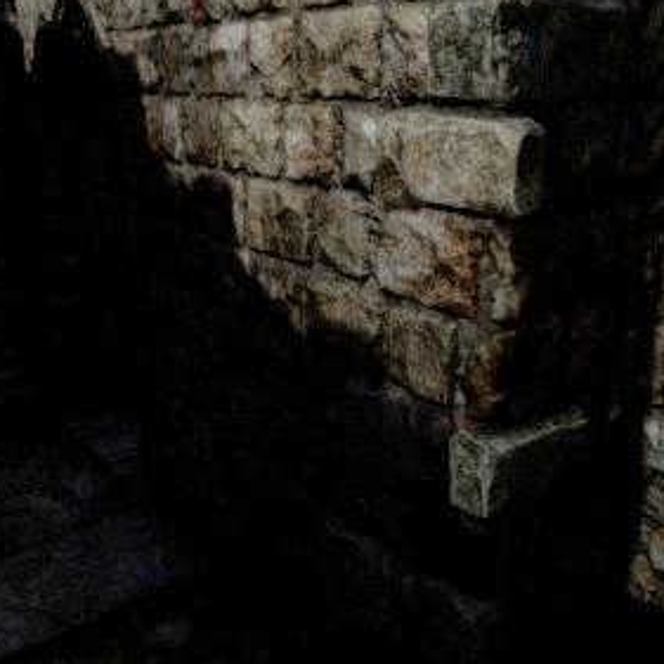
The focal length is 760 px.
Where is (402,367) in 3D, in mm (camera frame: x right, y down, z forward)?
(279, 139, 3457)

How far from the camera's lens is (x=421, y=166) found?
3037 millimetres

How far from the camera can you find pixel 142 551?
528 centimetres

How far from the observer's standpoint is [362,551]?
3.88m

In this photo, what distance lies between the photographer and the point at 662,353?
3.79 metres

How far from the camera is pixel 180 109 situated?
14.6 ft

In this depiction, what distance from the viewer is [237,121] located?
4.01m

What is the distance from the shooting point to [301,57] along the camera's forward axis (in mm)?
3508

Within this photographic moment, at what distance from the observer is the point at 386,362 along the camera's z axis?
3533 mm

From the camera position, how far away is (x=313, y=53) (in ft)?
11.3
